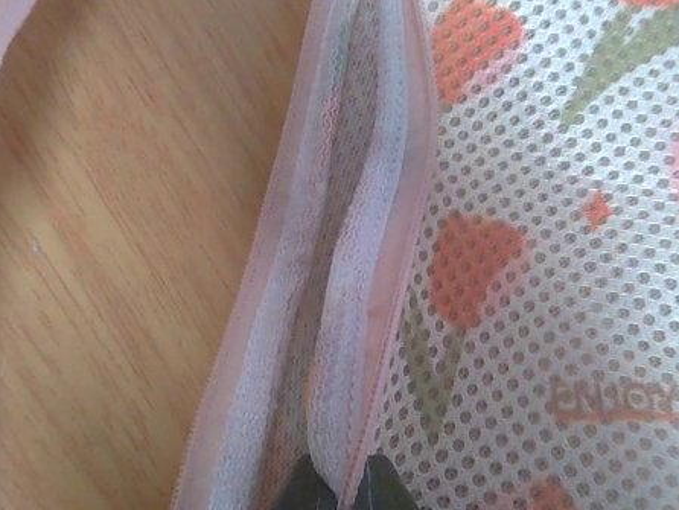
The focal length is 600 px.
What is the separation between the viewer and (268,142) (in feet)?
0.457

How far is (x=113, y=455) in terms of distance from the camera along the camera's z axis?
0.386ft

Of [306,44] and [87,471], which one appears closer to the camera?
[87,471]

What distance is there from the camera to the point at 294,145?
0.132m

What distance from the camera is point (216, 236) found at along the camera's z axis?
0.132 metres

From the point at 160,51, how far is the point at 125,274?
5.0 centimetres

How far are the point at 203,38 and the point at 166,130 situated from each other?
24mm

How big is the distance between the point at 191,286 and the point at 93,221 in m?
0.024

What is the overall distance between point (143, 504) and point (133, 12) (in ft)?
0.339

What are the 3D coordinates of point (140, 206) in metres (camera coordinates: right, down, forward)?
(-0.042, -0.010, 0.126)

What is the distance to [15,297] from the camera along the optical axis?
113mm

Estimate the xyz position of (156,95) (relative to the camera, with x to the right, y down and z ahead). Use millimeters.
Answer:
(-40, -34, 130)

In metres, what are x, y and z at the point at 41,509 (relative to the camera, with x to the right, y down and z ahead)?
(-0.057, 0.048, 0.111)

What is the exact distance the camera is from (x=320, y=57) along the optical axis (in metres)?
0.135

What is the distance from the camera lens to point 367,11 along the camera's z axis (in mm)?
133

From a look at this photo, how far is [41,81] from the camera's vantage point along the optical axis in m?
0.120

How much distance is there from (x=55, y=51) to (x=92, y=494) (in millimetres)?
89

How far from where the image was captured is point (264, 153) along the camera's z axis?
138 millimetres

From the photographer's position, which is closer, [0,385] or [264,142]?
[0,385]

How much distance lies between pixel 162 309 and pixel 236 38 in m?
0.064
